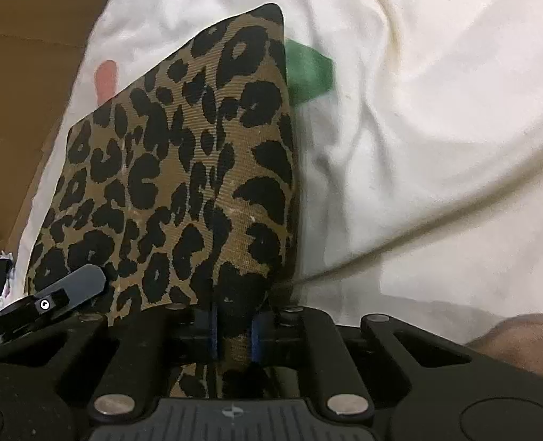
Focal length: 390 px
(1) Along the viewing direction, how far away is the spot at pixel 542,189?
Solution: Its depth is about 10.5 cm.
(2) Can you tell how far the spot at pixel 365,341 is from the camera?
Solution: The spot at pixel 365,341 sits about 8.8 cm away.
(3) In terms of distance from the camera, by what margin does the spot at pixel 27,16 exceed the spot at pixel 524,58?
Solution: My estimate is 24.6 cm.
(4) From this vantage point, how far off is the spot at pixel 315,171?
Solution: Depth: 17.3 cm.
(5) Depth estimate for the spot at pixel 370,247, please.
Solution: Roughly 14.3 cm from the viewpoint.
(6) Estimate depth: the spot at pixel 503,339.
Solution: Its depth is about 10.6 cm.
